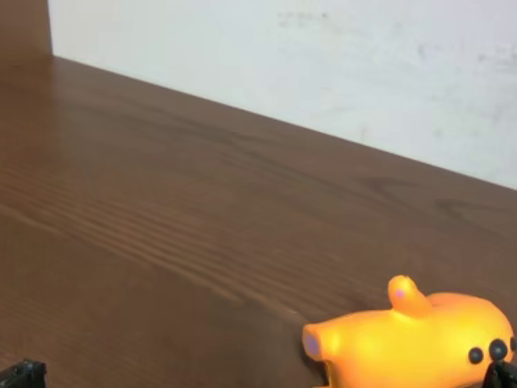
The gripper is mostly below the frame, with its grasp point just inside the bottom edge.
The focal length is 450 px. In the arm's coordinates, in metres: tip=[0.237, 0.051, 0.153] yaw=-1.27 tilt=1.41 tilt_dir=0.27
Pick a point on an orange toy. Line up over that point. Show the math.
Orange toy: pixel (407, 352)
Going straight down, the gripper lands: below the picture
Gap right in the picture ≈ 0.101 m
Gap up in the picture ≈ 0.102 m
Picture right, in the arm's axes = (cos(yaw), sin(yaw)) = (cos(-1.27), sin(-1.27)) = (0.296, -0.955)
Picture up, in the arm's axes = (-sin(yaw), cos(yaw)) = (0.955, 0.296)
Move = gap right × picture right + gap up × picture up = 0.101 × (0.296, -0.955) + 0.102 × (0.955, 0.296) = (0.127, -0.066) m
Goal = tip + move = (0.237, 0.051) + (0.127, -0.066) = (0.364, -0.015) m
Length of the move = √(0.127² + (-0.066)²) = 0.143 m
Lined up already (within 0.02 m)? 0.143 ≥ 0.02, so no
